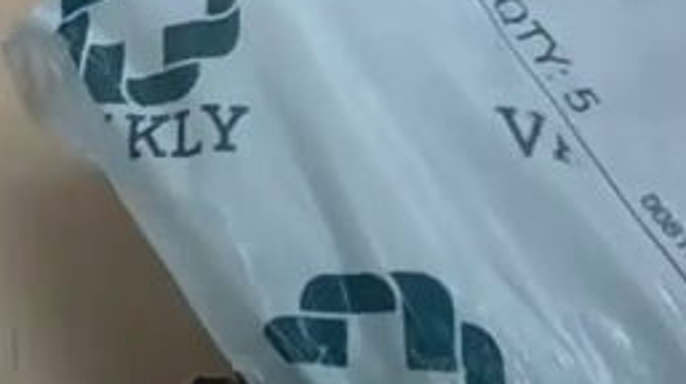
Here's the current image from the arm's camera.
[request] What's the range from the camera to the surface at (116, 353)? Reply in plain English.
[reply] Maybe 104 mm.
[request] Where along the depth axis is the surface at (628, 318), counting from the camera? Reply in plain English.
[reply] Roughly 85 mm.
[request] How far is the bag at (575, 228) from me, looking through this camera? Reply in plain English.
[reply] It's 88 mm away.
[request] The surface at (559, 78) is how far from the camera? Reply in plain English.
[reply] The depth is 95 mm.
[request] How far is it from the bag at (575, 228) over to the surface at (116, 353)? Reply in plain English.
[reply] That's roughly 54 mm.
